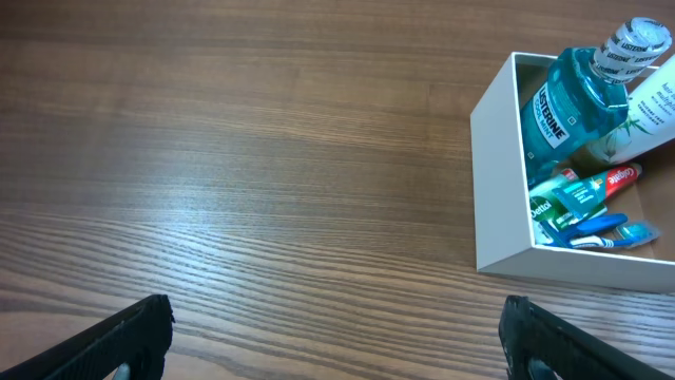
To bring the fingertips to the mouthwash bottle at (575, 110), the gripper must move 0.19 m right, 0.01 m up and 0.20 m forward.
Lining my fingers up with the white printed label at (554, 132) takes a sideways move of 0.19 m right.
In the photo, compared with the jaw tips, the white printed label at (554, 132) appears higher.
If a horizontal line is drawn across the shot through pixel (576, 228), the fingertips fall below it.
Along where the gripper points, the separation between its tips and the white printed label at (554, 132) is 0.22 m.
